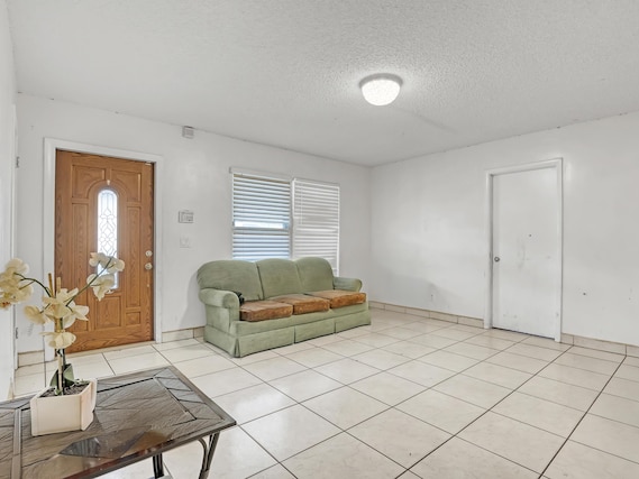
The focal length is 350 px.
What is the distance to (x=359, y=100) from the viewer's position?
3.50 metres

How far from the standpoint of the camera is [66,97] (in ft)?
11.4

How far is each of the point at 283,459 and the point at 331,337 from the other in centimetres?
251

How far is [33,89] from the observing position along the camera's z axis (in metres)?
3.29

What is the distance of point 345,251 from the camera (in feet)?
20.1

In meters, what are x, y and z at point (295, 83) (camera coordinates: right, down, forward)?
(-0.21, -1.42, 3.16)

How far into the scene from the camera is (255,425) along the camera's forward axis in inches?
89.9

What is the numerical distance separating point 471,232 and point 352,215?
206cm

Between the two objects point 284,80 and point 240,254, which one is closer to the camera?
point 284,80

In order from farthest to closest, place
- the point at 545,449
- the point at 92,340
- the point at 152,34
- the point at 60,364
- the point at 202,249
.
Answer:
1. the point at 202,249
2. the point at 92,340
3. the point at 152,34
4. the point at 545,449
5. the point at 60,364

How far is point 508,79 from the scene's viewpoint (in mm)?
3014

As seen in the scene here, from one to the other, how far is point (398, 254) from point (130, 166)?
4199 millimetres

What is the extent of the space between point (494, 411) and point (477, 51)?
2633 millimetres

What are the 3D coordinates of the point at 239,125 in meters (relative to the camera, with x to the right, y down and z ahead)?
(-0.97, -1.39, 4.24)

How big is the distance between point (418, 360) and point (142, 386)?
9.24 feet

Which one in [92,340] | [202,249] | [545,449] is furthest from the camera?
[202,249]

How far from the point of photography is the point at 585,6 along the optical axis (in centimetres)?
208

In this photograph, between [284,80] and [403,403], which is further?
[284,80]

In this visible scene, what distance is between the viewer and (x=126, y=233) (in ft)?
12.9

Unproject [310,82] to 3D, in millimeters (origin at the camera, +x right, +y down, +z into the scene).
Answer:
(-79, -1414, 3130)

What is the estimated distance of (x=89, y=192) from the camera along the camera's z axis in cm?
372

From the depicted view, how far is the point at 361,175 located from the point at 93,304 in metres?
4.56

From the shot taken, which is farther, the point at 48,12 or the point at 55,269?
the point at 55,269
